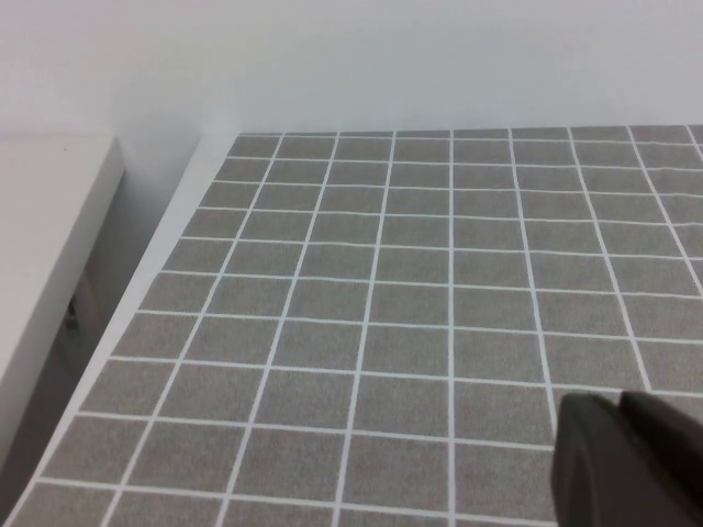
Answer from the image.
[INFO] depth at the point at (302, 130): 62.6 centimetres.
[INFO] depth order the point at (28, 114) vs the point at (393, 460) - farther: The point at (28, 114).
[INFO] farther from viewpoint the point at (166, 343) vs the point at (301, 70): The point at (301, 70).
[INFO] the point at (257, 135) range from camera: 63.1 centimetres.
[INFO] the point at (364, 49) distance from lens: 57.8 centimetres.
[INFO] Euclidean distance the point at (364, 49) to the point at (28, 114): 31.7 centimetres.
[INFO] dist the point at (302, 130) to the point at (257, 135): 4.4 centimetres.
